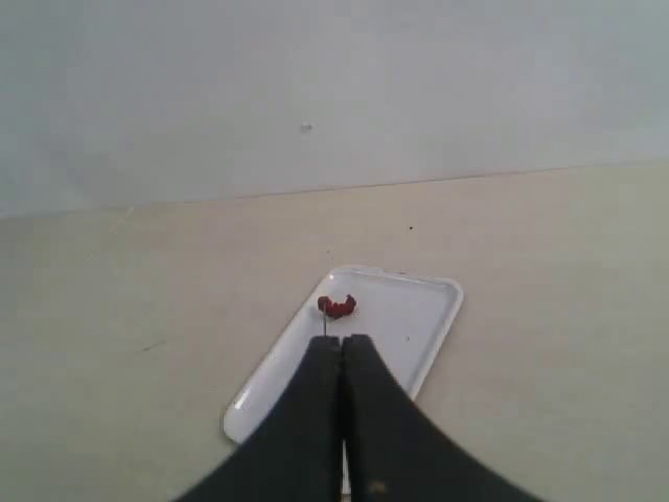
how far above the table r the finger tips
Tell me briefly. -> To bring its tips level with the table, the hand must descend 0.334 metres.
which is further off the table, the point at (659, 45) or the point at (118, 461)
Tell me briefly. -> Of the point at (659, 45) and the point at (118, 461), the point at (659, 45) is higher.
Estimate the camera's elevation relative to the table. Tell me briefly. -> The camera is 0.426 metres above the table.
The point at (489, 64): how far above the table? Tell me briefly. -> The point at (489, 64) is 0.162 metres above the table.
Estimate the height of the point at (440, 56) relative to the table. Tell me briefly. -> Measured up from the table, the point at (440, 56) is at 0.186 metres.
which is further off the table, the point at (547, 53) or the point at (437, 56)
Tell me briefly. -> Of the point at (547, 53) and the point at (437, 56), the point at (437, 56) is higher.
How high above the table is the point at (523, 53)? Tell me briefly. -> Relative to the table, the height of the point at (523, 53) is 0.166 metres.
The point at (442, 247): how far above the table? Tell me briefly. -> Relative to the table, the height of the point at (442, 247) is 0.000 metres.
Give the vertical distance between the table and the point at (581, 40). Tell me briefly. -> Measured up from the table, the point at (581, 40) is at 0.168 metres.
